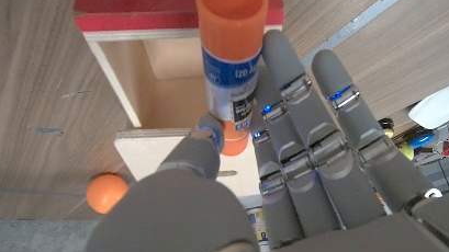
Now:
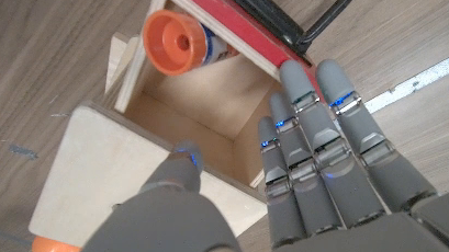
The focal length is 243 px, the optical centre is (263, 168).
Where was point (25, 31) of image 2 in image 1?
[12, 28]
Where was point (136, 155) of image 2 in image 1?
[166, 140]
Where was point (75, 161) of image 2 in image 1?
[121, 154]
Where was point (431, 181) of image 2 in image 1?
[427, 73]
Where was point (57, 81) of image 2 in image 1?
[57, 67]
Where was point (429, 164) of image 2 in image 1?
[424, 59]
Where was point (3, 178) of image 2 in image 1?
[41, 154]
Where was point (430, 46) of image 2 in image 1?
out of view
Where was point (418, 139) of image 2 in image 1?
[412, 39]
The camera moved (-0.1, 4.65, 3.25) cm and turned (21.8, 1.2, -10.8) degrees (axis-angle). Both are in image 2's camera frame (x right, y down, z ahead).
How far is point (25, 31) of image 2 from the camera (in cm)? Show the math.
In image 1: (12, 28)
Lens distortion: small, but non-square pixels can throw off triangulation
Depth ≈ 22.0 cm
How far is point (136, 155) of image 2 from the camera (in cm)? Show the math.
In image 1: (166, 140)
Lens distortion: small
Corrected for the turn = (166, 140) rotated by (-21.8, -1.2, 10.8) degrees = (157, 215)
Disparity in y = 215 - 155 = 60 px
Pixels from centre = 215 - 168 = 47 px
Depth = (focal length · move down - pixels from centre · move ahead) / disparity = (243 · 4.65 - 47 · 3.25) / 60 = (1129.95 - 152.75) / 60 = 977.2 / 60 = 16.3 cm
